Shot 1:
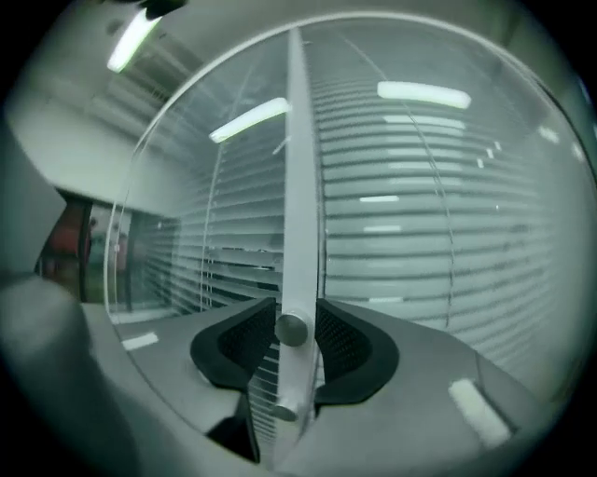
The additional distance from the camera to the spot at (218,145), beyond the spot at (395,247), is 123mm.
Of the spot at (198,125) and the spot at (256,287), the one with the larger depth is the spot at (198,125).
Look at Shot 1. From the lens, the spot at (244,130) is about 223mm away.
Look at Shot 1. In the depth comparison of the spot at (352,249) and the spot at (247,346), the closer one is the spot at (247,346).
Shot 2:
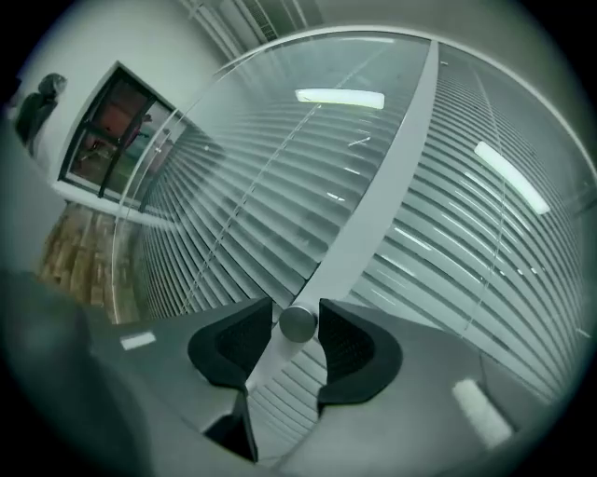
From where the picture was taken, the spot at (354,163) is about 153mm away.
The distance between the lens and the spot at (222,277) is 190mm.
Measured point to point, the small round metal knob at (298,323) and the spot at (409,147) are 196mm apart.
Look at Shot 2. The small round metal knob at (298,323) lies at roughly 98mm from the camera.
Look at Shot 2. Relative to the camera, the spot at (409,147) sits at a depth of 109mm.
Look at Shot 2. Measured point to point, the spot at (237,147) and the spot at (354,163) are 245mm apart.
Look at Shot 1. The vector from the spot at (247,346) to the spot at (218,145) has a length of 344mm.
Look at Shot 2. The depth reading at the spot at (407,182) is 105mm.
